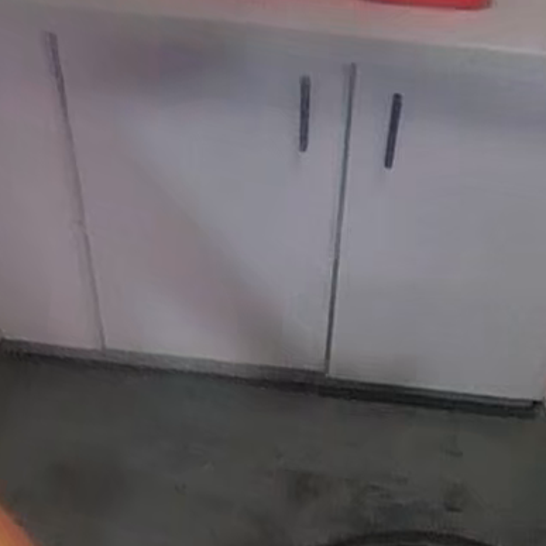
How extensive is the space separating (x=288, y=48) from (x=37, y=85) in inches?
14.58

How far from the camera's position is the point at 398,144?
1.32m

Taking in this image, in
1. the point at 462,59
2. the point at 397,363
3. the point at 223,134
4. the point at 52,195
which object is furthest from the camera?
the point at 397,363

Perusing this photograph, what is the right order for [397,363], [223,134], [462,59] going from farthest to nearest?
[397,363]
[223,134]
[462,59]

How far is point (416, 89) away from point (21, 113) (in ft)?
1.85

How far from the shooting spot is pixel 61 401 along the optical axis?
69.65 inches

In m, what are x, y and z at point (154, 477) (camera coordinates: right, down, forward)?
(-0.207, 0.358, 1.675)

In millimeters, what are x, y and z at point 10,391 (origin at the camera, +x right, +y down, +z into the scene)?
(-479, 216, 1762)

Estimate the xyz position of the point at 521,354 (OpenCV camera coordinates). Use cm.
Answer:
(44.4, 14.7, 166.2)

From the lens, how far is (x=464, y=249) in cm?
150.8

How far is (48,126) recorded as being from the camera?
1.37m

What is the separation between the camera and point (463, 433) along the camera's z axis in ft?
5.56

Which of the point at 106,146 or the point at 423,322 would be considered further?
the point at 423,322

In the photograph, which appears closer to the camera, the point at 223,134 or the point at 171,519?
the point at 223,134

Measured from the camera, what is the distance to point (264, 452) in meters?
1.66

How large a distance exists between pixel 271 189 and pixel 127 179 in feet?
0.72

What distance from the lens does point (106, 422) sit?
175.3cm

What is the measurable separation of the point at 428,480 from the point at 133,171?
74.7 cm

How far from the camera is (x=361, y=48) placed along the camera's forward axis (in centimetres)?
111.6

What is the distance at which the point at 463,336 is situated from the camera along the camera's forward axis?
164.6cm

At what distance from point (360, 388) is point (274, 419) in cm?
16.7

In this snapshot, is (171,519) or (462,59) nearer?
(462,59)

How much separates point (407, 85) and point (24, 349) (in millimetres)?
969
